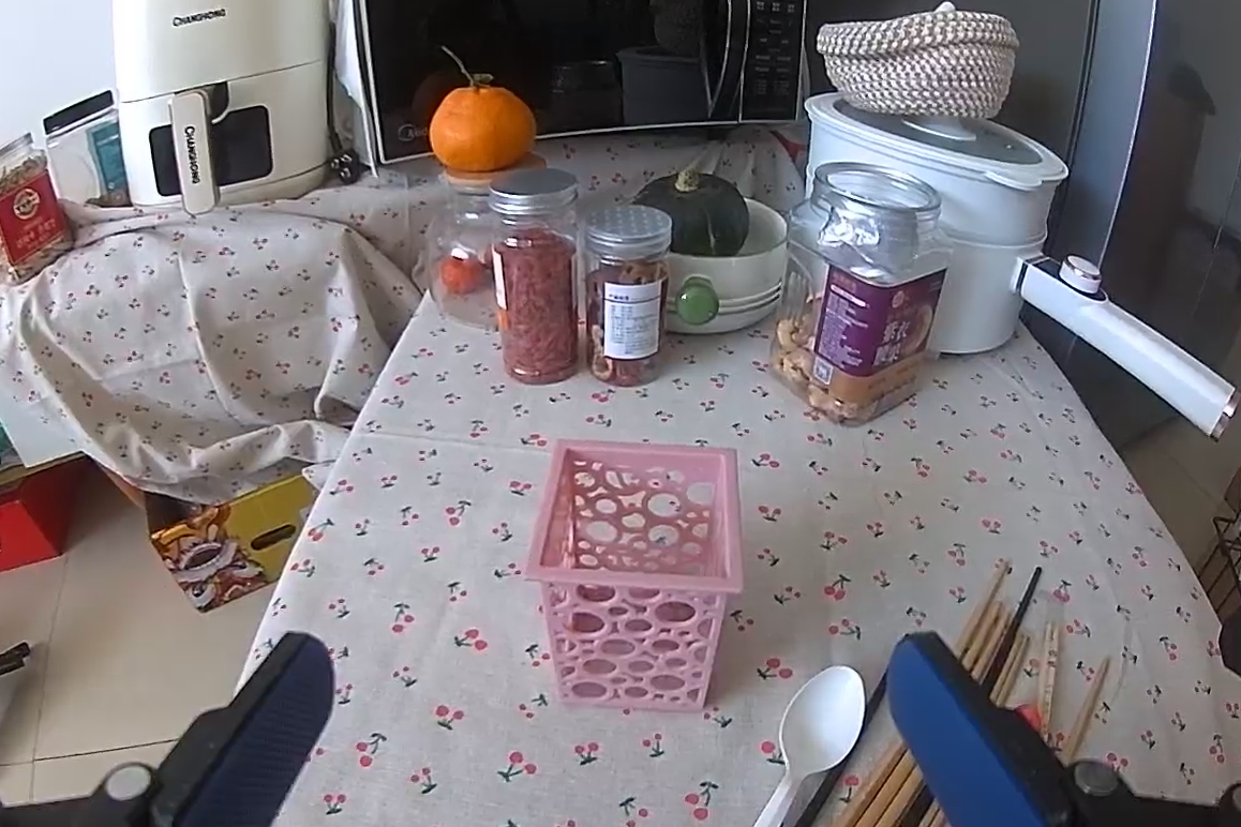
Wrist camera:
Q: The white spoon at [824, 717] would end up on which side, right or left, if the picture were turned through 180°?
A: Left
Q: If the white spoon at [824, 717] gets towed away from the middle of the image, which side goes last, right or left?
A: Left
